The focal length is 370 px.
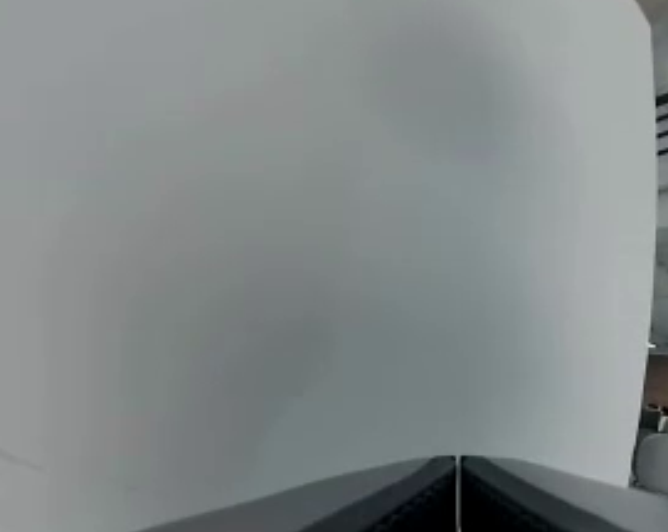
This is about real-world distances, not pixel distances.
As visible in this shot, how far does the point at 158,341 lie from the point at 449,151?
0.947ft

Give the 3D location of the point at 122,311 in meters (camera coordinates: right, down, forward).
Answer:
(-0.141, 0.028, 0.248)

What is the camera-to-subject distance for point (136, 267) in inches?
9.99

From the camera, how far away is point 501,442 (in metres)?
0.32

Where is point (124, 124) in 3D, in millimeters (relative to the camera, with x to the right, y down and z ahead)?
(-152, -98, 258)

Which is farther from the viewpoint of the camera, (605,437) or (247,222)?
(605,437)

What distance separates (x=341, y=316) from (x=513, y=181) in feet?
0.77

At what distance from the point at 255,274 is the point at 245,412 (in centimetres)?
9.7

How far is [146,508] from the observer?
0.766ft

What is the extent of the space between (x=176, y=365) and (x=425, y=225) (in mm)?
223

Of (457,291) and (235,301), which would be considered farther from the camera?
(457,291)

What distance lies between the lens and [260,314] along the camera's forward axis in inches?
10.79

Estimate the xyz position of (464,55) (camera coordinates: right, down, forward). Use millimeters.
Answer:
(128, -233, 357)

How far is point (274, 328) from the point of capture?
276 mm

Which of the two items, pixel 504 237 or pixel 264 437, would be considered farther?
pixel 504 237

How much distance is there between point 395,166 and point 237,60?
6.09 inches

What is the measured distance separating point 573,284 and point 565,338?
0.07m

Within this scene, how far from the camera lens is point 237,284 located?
0.27 m

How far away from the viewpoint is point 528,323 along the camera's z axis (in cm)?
34.5

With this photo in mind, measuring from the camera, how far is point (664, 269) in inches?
108.92

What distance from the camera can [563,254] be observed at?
37.2 centimetres
